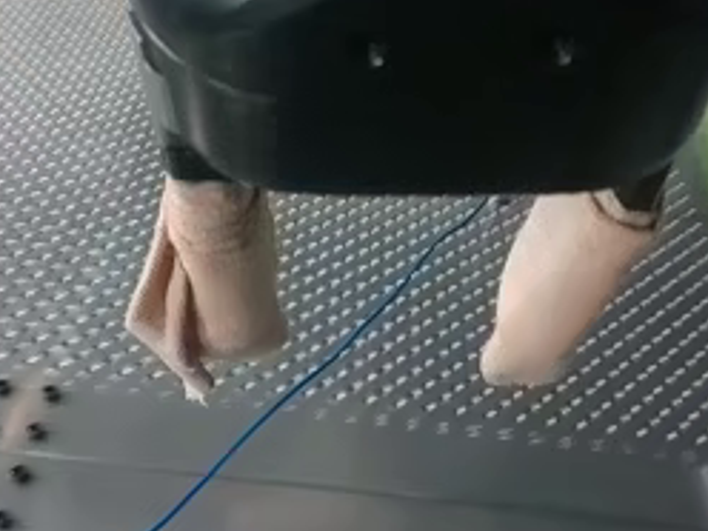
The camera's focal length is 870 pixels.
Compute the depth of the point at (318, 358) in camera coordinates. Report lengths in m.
0.598 m
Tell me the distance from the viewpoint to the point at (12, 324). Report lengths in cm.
58.6 cm
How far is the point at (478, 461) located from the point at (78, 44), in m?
0.591 m
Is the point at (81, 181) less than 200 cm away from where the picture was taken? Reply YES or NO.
YES
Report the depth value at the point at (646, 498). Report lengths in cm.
54.1 cm
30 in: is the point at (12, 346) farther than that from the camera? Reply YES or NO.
NO
